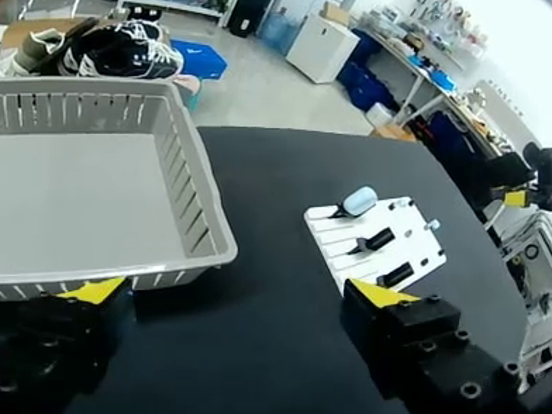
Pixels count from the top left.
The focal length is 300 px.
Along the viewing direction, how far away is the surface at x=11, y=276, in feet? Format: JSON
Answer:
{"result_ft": 0.4}
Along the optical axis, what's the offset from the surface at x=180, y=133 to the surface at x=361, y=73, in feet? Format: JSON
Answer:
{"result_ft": 8.4}
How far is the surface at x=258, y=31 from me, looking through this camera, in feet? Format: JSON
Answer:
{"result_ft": 9.7}
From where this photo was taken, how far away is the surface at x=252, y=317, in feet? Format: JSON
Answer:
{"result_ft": 1.0}
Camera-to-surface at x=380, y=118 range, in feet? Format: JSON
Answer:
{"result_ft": 9.0}
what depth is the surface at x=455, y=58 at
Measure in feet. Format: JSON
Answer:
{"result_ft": 8.6}
